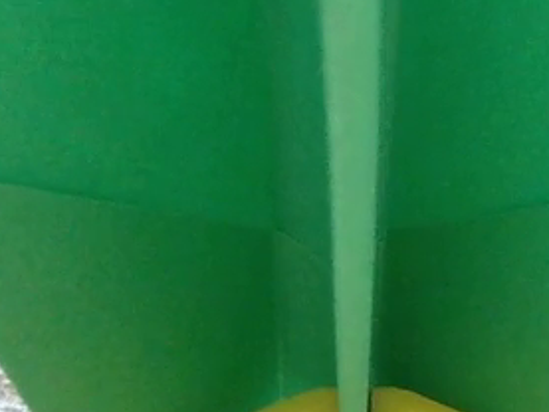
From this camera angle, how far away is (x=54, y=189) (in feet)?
0.233

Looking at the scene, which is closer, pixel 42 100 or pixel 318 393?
pixel 42 100

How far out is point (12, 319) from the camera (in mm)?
75

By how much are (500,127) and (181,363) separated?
0.041 metres

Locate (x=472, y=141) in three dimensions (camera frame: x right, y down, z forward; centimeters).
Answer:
(2.0, -0.7, 7.7)

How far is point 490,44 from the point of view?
0.242 ft

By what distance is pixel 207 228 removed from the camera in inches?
3.22

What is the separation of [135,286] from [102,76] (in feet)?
0.068

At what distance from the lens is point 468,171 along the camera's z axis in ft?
0.258

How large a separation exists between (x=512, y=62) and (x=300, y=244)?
3.2cm

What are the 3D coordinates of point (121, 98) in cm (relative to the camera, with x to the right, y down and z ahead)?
(-1.4, -1.0, 7.2)

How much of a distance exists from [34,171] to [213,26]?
0.83 inches

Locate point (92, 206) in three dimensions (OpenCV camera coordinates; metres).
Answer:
(-0.016, 0.000, 0.073)

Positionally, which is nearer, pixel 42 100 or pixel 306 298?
pixel 42 100

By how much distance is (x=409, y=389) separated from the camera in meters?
0.090

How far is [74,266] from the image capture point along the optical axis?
0.074 meters

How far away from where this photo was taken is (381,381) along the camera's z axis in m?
0.091

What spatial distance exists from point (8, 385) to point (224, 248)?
0.043 meters

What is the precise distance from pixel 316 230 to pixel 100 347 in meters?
0.027

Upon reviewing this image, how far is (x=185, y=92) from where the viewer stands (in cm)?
7.5
